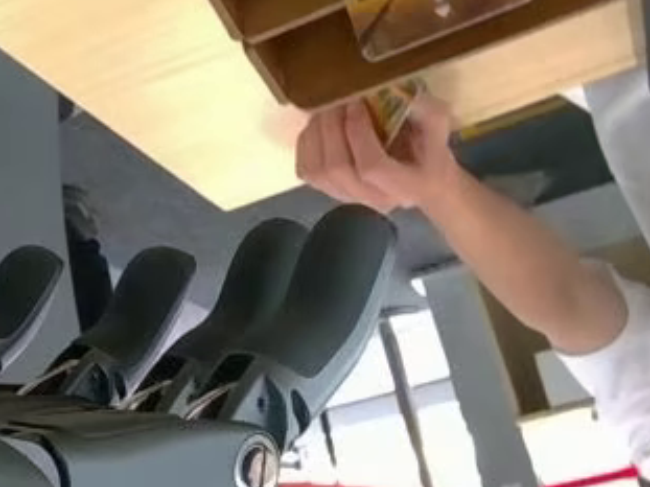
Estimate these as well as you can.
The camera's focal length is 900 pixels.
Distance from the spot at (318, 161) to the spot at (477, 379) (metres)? 2.966 m
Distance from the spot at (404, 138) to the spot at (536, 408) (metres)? 2.034 m
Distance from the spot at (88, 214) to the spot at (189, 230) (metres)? 0.374 m
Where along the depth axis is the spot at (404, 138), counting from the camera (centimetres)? 63.1 cm
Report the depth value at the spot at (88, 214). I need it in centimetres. 244.0 cm
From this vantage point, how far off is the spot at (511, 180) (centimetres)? 297.6 cm
